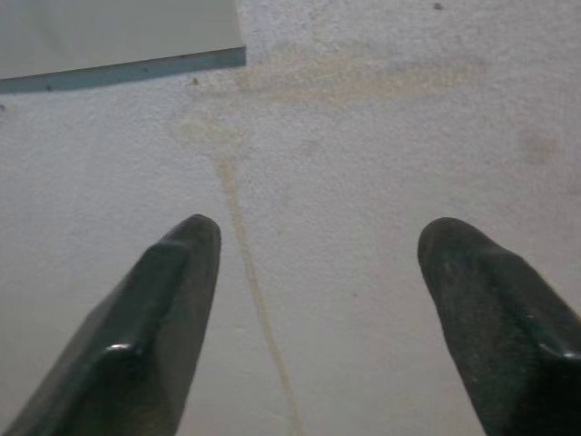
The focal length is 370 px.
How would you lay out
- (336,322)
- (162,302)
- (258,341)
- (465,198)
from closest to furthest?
1. (162,302)
2. (465,198)
3. (336,322)
4. (258,341)

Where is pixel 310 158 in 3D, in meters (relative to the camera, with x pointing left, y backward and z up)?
(-0.012, -0.227, 0.034)

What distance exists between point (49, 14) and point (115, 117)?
0.224 ft

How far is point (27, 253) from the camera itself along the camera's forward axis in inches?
14.72

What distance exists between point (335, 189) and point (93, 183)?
19.7 centimetres

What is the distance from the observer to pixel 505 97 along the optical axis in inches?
7.08

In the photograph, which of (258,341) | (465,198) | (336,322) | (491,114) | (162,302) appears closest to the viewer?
(162,302)

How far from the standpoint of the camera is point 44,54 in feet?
0.80

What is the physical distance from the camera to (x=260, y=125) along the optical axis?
0.23 m

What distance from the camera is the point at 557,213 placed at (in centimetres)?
20.0

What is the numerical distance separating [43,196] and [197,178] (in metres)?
0.16

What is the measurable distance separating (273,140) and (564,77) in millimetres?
150

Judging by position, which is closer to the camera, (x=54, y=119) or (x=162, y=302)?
(x=162, y=302)

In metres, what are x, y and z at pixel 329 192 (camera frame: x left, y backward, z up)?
(-0.024, -0.235, 0.014)

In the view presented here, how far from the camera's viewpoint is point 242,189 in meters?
0.25

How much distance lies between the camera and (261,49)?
20.3 centimetres

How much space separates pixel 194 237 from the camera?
0.266 feet

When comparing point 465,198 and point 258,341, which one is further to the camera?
point 258,341

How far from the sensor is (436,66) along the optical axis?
18.2 cm

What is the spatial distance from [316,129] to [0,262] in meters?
0.39

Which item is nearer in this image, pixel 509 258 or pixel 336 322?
pixel 509 258

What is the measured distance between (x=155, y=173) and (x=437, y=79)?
0.20 meters

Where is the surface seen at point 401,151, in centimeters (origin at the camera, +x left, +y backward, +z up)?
(-6.3, -20.8, 3.5)
